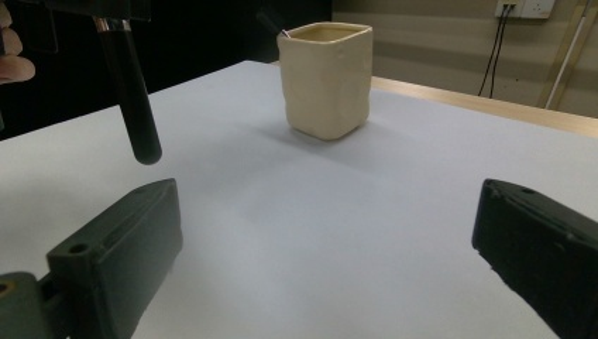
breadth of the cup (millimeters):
96
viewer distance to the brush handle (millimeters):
172
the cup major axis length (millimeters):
136
